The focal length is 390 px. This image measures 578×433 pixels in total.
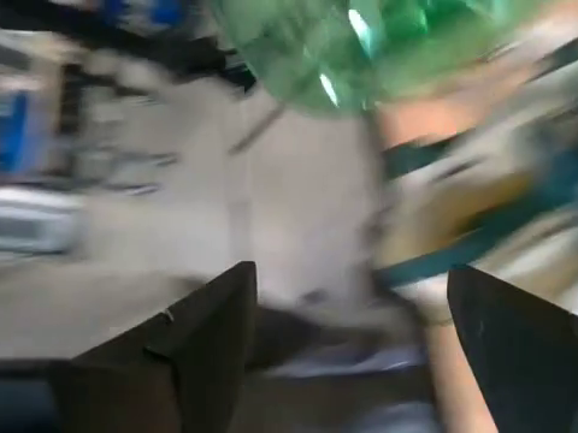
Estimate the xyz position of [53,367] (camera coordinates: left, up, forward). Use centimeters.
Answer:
(2.2, -1.4, 3.8)

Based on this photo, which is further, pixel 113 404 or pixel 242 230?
pixel 242 230

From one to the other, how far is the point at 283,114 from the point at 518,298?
2.193m

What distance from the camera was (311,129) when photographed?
197.2cm

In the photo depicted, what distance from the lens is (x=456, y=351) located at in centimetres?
34.5

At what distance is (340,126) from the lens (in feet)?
5.901

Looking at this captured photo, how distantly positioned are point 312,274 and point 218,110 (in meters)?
1.645

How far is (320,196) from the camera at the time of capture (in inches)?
71.77

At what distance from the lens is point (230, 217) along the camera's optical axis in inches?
98.34

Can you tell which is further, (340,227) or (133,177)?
(133,177)

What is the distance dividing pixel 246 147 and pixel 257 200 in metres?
0.407

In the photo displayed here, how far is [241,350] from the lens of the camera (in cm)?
9.2

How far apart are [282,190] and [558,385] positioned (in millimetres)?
2032

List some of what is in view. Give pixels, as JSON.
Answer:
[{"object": "green bottle", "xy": [371, 48]}]

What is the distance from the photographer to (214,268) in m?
2.553

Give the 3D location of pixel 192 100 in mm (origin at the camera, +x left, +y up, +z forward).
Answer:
(802, 972, 3335)

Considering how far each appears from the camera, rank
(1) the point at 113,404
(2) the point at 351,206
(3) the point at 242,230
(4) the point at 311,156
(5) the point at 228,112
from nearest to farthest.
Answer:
(1) the point at 113,404, (2) the point at 351,206, (4) the point at 311,156, (3) the point at 242,230, (5) the point at 228,112

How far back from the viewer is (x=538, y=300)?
77 millimetres
